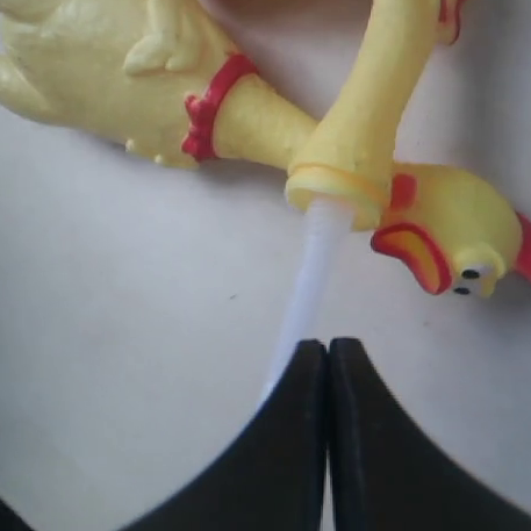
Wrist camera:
- Image-frame vertical shift to point the fingers at the rubber chicken at pixel (116, 57): up
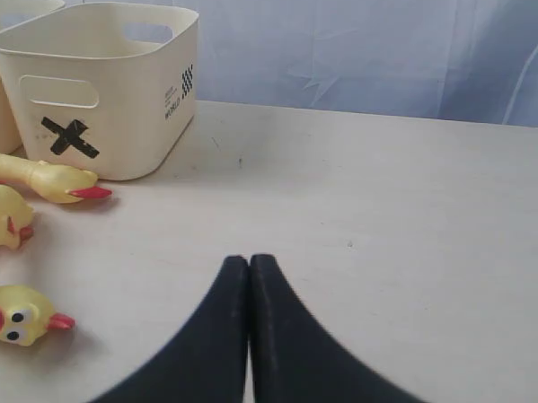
- Image-frame vertical shift to point the fingers at the rubber chicken at pixel (13, 313): down
